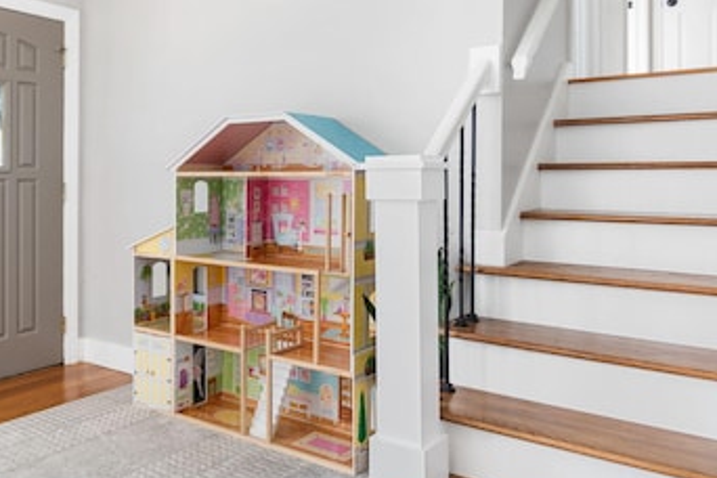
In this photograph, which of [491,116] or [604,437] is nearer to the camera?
[604,437]

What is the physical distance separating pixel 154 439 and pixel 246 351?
1.71 feet

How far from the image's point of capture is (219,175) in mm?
2868

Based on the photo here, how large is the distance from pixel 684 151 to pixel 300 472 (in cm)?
183

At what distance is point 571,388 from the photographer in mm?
1949

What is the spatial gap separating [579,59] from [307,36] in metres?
1.35

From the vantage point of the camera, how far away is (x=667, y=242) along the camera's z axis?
223 centimetres

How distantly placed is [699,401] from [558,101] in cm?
143

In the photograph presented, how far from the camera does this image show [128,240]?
11.8ft

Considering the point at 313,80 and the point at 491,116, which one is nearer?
the point at 491,116

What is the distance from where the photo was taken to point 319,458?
2624 millimetres

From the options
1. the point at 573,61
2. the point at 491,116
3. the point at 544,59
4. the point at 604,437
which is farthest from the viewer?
the point at 573,61

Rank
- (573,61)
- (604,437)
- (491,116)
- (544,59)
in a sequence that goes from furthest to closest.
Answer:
(573,61), (544,59), (491,116), (604,437)

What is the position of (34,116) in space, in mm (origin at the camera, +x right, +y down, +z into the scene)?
(-1818, -686, 3459)

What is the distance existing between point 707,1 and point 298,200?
3126 millimetres

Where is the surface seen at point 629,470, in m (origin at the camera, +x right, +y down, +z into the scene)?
(0.63, 0.54, 1.71)

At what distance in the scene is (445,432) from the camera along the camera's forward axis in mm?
1927

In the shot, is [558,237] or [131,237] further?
[131,237]

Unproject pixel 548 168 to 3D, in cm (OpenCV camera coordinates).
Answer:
(72, -28, 262)

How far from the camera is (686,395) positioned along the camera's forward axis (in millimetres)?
1806

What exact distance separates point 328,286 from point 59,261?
5.95 feet

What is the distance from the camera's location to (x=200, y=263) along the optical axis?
9.86 ft

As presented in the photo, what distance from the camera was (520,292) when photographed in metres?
2.22
